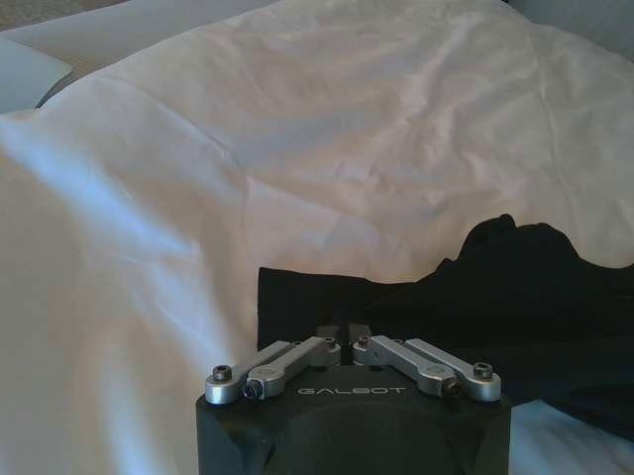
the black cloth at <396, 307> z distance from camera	10.0 inches.
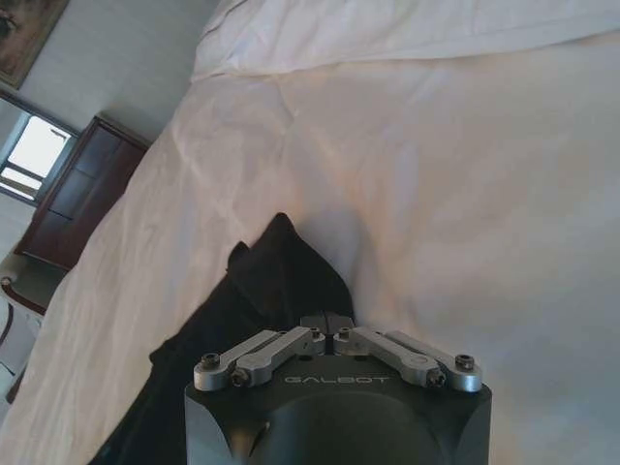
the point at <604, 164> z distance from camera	6.7 inches.
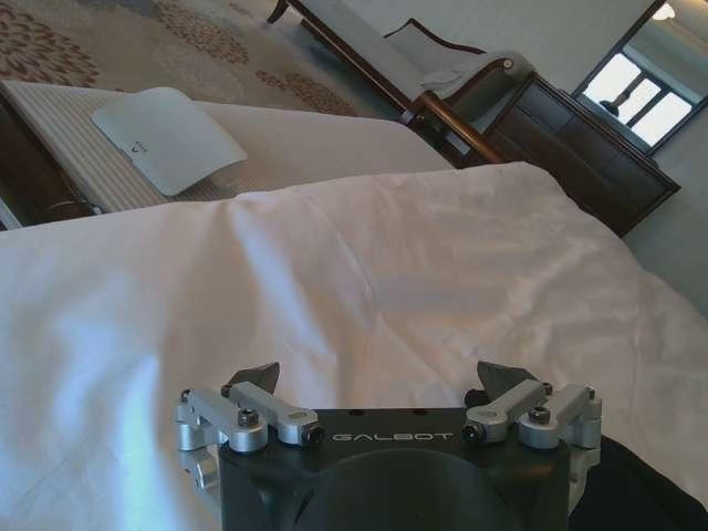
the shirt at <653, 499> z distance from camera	14.4 inches.
